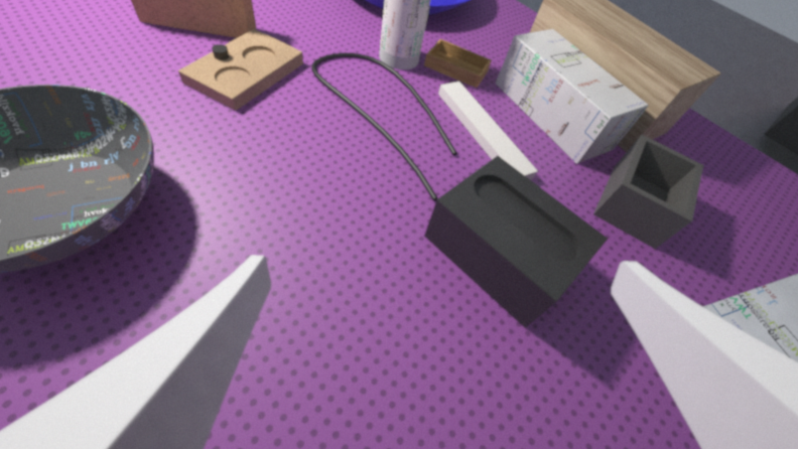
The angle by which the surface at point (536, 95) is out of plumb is 0 degrees.
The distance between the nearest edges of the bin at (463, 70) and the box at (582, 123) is 1.6 cm.
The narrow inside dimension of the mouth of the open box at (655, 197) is 4.9 cm.
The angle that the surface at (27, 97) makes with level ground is 75 degrees.
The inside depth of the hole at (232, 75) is 0.3 cm.
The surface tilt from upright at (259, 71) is 90 degrees.
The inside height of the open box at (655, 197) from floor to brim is 3.8 cm.
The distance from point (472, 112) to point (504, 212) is 16.0 cm.
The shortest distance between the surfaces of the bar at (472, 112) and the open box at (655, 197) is 6.5 cm.
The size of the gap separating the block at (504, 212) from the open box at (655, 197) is 7.0 cm.
